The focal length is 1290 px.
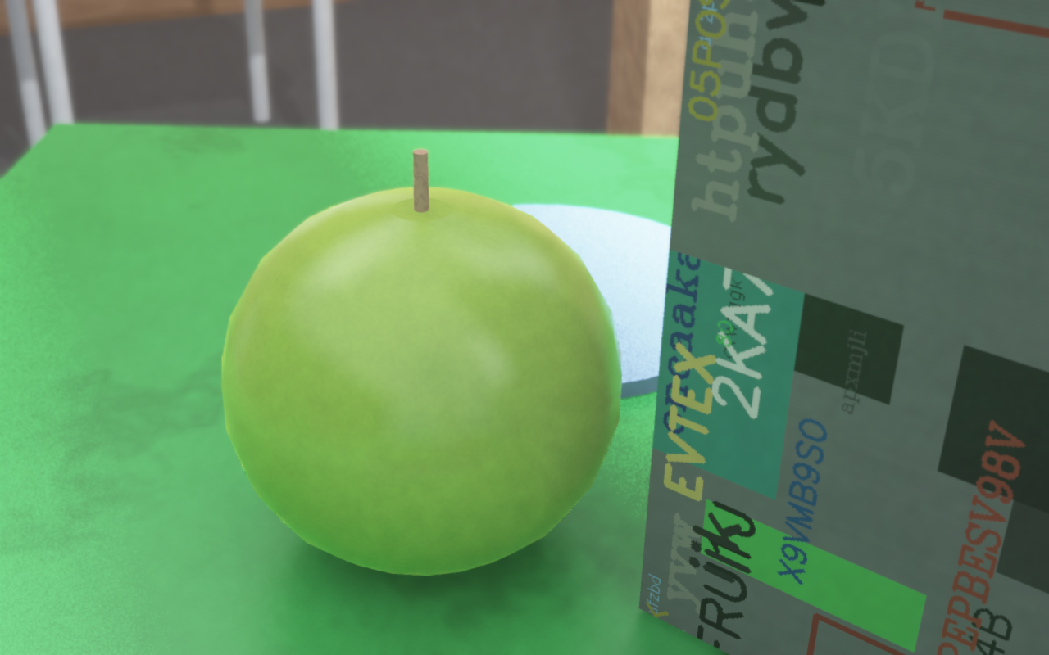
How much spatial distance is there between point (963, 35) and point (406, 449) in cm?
9.8

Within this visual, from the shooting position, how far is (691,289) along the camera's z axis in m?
0.191

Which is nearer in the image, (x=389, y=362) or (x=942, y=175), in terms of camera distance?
(x=942, y=175)

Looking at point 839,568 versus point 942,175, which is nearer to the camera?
point 942,175

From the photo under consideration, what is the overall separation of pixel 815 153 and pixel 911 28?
0.021m

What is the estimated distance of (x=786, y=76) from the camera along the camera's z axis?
0.169 m

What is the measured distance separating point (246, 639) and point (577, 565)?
60mm

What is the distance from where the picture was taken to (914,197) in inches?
6.45

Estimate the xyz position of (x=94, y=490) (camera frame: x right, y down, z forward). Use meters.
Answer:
(-0.084, 0.032, 0.252)

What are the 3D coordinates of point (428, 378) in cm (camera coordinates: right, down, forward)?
(-1.5, 0.8, 19.5)

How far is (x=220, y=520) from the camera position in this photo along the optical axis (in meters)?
0.245

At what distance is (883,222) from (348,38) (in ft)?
8.866

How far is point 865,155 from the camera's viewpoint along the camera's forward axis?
0.166 m

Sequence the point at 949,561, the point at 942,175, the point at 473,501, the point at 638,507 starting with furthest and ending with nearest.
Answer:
the point at 638,507
the point at 473,501
the point at 949,561
the point at 942,175

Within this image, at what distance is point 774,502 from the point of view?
0.644ft

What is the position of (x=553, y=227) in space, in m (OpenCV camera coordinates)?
(0.008, -0.028, 0.359)

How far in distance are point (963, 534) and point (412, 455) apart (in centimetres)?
8.0

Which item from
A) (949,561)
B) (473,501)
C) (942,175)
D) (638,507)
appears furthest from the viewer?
(638,507)

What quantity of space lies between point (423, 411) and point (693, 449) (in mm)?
43

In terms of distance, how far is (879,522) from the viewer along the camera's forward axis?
0.609 ft

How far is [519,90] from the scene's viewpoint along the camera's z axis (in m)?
2.475

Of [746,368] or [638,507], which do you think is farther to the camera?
[638,507]

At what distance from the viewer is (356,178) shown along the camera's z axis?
39.8 cm
